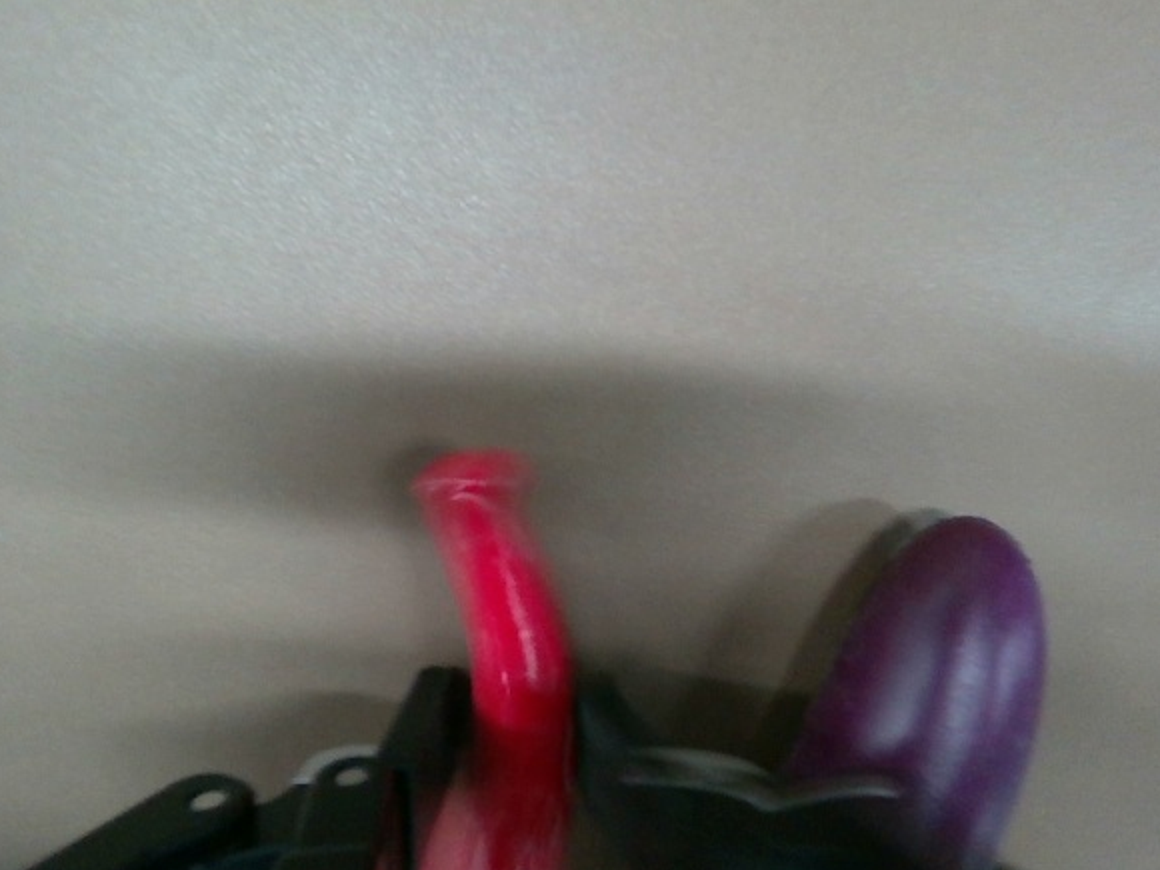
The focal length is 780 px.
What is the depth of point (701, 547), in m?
0.156
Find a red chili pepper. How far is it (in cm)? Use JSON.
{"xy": [497, 843], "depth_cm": 13.6}
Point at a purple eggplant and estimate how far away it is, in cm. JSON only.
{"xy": [929, 703], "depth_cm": 13.2}
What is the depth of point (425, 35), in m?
0.134
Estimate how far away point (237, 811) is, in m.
0.109
